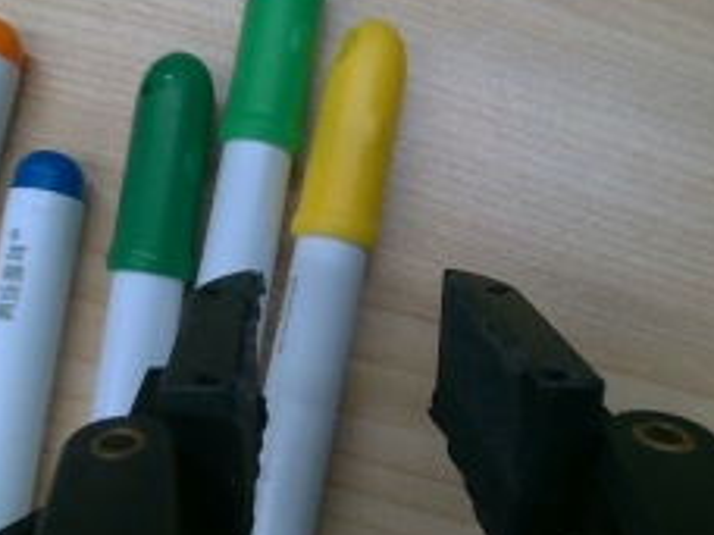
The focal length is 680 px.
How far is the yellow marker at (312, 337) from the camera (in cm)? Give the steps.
Real size ≈ 1.4 cm
Endpoints: (278, 331), (349, 344)
Apparent size = √((349 - 278)² + (344 - 331)²) = 72 px
Distance from the camera = focal length · real size / apparent size = 680 · 1.4 / 72 = 13.2 cm
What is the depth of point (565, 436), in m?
0.071
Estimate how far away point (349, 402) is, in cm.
14.0
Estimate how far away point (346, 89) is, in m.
0.135
